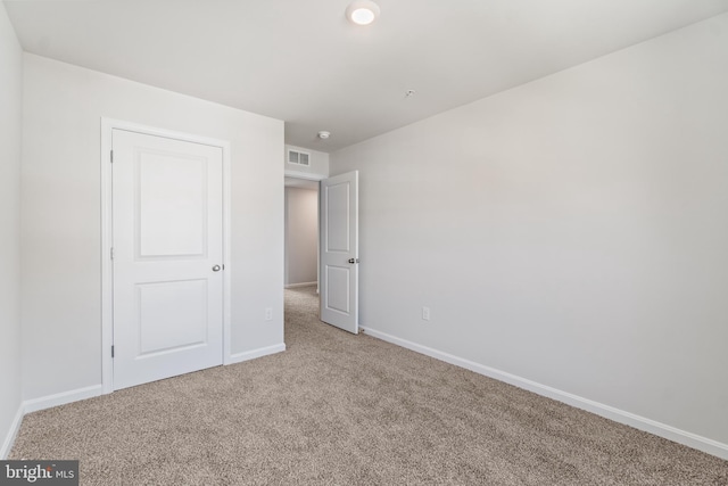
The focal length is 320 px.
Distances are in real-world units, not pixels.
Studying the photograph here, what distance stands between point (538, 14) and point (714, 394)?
2.32m

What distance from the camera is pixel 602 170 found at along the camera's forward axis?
2.18 metres

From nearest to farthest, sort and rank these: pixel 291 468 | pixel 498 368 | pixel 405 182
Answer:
pixel 291 468 < pixel 498 368 < pixel 405 182

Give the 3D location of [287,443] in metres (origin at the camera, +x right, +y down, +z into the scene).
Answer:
(-0.44, 1.15, 1.86)

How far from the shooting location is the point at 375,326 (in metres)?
3.92

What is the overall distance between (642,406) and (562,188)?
1.50 m

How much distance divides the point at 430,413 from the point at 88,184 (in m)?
2.94

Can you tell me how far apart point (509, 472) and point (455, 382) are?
3.39 ft

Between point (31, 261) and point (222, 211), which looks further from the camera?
point (222, 211)

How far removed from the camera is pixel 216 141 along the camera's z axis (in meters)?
2.94

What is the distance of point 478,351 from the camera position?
289cm

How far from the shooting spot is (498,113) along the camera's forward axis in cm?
272

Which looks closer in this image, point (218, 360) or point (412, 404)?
point (412, 404)

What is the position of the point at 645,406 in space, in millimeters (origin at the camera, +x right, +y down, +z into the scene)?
(1761, 1025, 2016)

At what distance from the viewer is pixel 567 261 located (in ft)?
7.70

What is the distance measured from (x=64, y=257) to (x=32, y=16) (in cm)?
147

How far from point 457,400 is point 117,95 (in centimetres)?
345

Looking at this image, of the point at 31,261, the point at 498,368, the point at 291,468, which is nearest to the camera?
the point at 291,468

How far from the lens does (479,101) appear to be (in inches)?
112

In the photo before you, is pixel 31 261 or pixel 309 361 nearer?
pixel 31 261

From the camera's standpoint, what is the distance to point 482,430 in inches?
78.5

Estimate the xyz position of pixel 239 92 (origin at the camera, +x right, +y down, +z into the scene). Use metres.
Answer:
(-1.05, -1.26, 2.70)

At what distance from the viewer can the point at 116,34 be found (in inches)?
77.0
